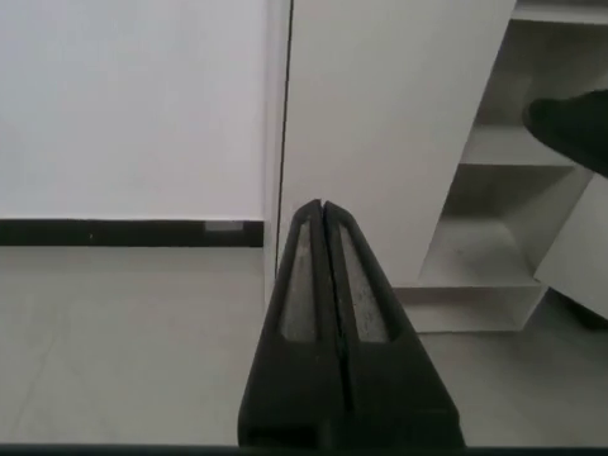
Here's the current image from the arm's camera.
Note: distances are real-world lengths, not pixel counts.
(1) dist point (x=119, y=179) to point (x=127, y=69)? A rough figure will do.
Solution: 16 cm
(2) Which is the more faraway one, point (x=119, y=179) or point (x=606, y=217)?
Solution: Point (x=119, y=179)
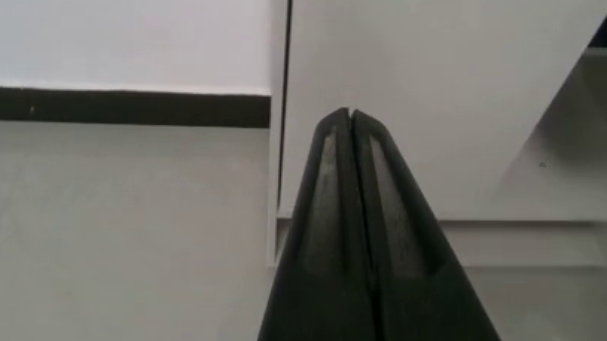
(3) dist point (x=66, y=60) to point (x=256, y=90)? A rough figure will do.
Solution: 23 cm
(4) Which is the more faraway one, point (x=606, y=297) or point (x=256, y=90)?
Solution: Point (x=256, y=90)
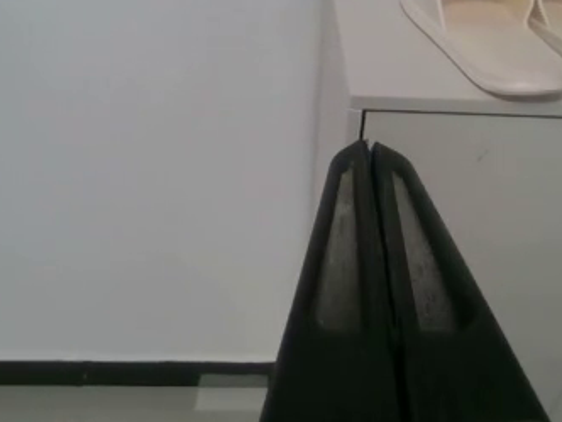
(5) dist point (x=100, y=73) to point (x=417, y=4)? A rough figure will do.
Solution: 28 cm
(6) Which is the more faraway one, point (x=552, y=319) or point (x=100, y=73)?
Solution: Point (x=100, y=73)
